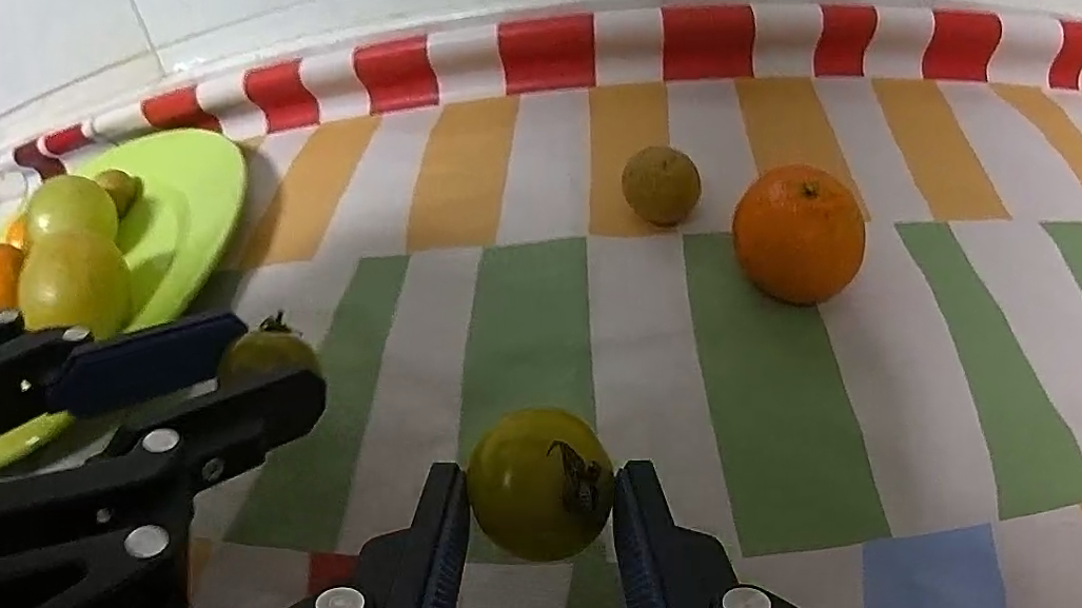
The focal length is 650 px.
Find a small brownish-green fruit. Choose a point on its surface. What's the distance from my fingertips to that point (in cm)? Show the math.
Where the fingertips would meet: pixel (546, 485), depth ~ 12.9 cm
Small brownish-green fruit: pixel (663, 183), depth ~ 21.2 cm
Forward = object depth - fingertip depth = 21.2 - 12.9 = 8.3 cm
Right of the fingertips ~ 4.0 cm
Down from the fingertips ~ -7.8 cm
Straight-line distance = sqrt(forward**2 + right**2 + down**2) = sqrt(8.3**2 + 4.0**2 + (-7.8)**2) = 12.1 cm
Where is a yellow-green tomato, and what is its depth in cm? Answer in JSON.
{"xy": [539, 477], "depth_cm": 11.2}
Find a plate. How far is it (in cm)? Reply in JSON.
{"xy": [171, 240], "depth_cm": 25.9}
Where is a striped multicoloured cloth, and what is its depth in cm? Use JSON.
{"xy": [1078, 420], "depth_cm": 14.1}
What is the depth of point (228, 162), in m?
0.272
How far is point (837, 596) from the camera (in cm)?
12.8
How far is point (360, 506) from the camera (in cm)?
16.5
